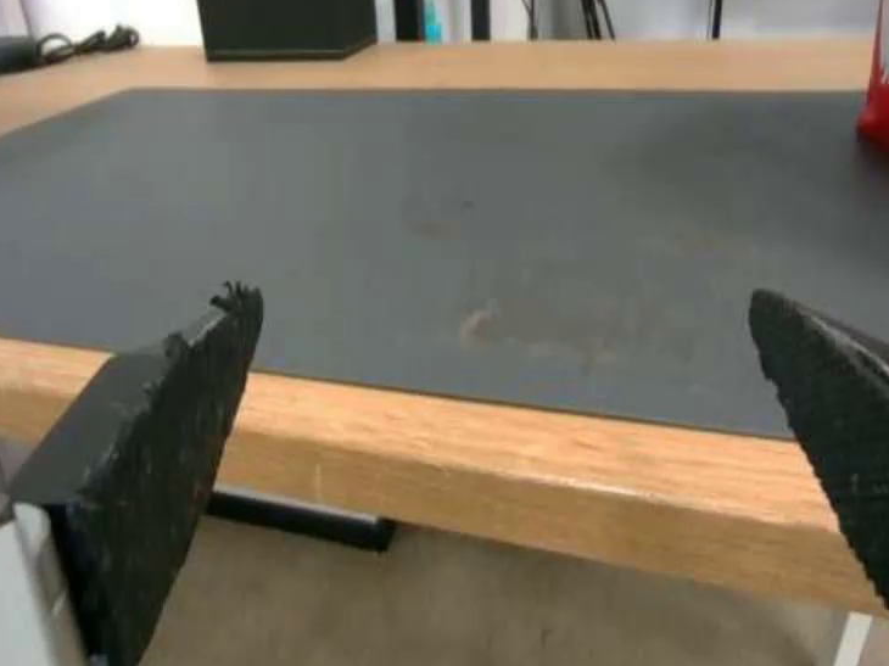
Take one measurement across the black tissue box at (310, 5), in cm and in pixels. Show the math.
Actual size ≈ 22.2 cm
Edge pixels: (199, 13), (373, 1)
Apparent size = sqrt((373 - 199)^2 + (13 - 1)^2) = 174 px
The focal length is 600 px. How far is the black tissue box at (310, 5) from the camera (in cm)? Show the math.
Distance from the camera = focal length * actual size / apparent size = 600 * 22.2 / 174 = 76.6 cm
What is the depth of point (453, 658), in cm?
106.1
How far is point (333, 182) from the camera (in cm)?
42.5
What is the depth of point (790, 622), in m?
1.081
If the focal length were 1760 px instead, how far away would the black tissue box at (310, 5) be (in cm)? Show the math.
Distance from the camera = focal length * actual size / apparent size = 1760 * 22.2 / 174 = 224.6 cm
